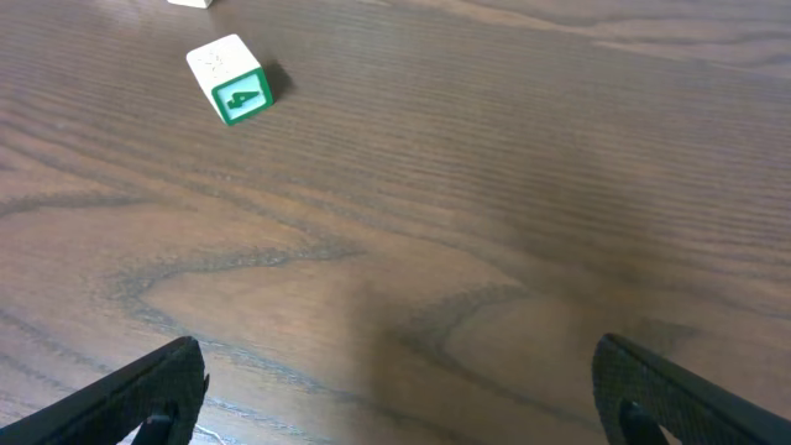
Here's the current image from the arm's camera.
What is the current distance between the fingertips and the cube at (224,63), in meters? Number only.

0.184

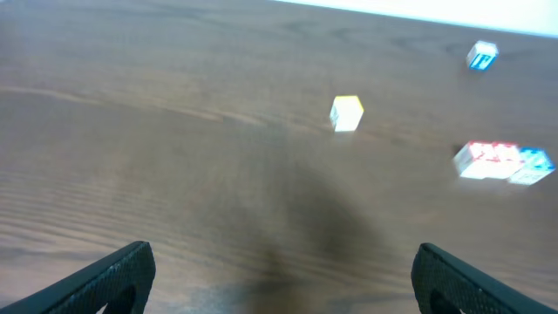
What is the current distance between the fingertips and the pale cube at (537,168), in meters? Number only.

0.365

